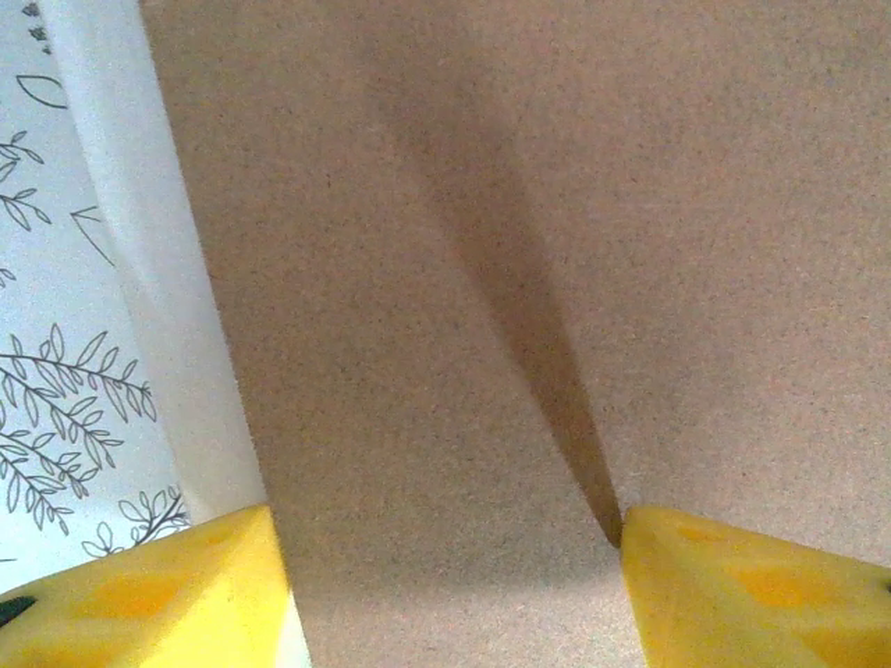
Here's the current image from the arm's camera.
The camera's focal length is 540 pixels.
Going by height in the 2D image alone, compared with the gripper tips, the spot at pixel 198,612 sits lower.
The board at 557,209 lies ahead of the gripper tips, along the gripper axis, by 22 mm.
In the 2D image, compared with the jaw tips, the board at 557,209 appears higher.
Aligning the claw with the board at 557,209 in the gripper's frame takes 16 mm right and 51 mm up.
